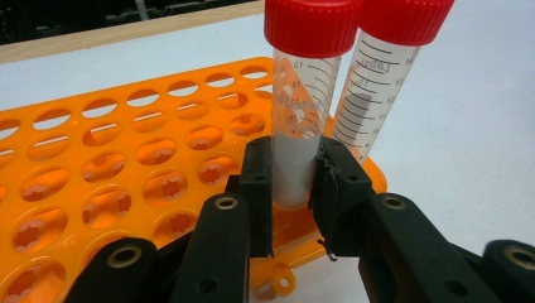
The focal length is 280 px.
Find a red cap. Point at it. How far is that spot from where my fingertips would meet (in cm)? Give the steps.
Where the fingertips would meet: at (290, 170), depth ≈ 11.4 cm
Red cap: at (311, 27), depth ≈ 4.7 cm
Ahead = object depth - fingertip depth = 4.7 - 11.4 = -6.7 cm
Right of the fingertips ≈ -0.2 cm
Down from the fingertips ≈ -2.9 cm
Total distance = √(ahead² + right² + down²) = √((-6.7)² + (-0.2)² + (-2.9)²) = 7.3 cm
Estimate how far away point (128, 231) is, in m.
0.10
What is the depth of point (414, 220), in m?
0.07
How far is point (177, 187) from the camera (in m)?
0.12
